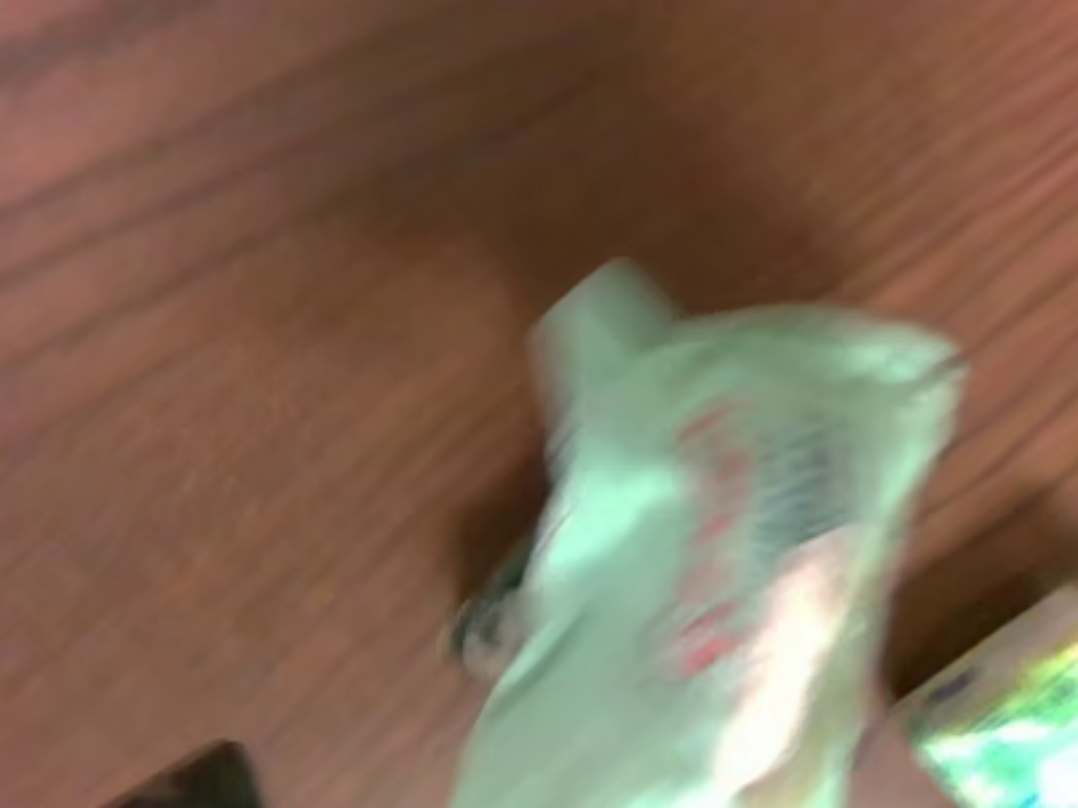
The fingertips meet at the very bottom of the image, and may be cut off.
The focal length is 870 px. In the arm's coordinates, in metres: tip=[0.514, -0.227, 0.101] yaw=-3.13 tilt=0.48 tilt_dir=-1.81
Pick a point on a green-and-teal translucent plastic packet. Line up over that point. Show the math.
Green-and-teal translucent plastic packet: pixel (752, 424)
Spot straight below the gripper: (605, 643)
Offset right in the picture ≈ 0.021 m
Offset up in the picture ≈ 0.046 m
Picture right, in the arm's axes = (cos(yaw), sin(yaw)) = (cos(-3.13), sin(-3.13)) = (-1.000, -0.012)
Picture up, in the arm's axes = (-sin(yaw), cos(yaw)) = (0.012, -1.000)
Move = offset right × picture right + offset up × picture up = 0.021 × (-1.000, -0.012) + 0.046 × (0.012, -1.000) = (-0.020, -0.046) m
New position = tip + move = (0.514, -0.227) + (-0.020, -0.046) = (0.494, -0.273) m
Length of the move = √((-0.020)² + (-0.046)²) = 0.050 m
Already lined up (within 0.02 m)? 0.050 ≥ 0.02, so no
